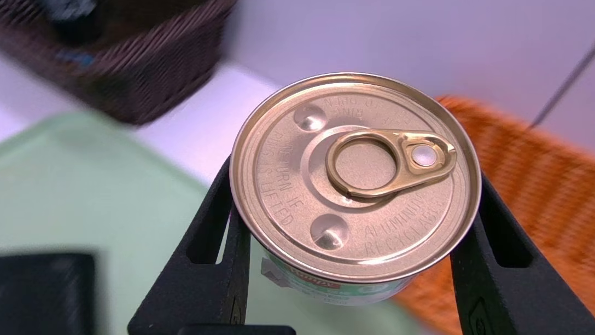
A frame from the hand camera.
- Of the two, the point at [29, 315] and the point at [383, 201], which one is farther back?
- the point at [29, 315]
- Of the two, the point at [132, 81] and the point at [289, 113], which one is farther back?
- the point at [132, 81]
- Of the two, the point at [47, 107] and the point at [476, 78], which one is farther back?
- the point at [47, 107]
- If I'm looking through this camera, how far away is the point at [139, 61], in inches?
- 11.1 in
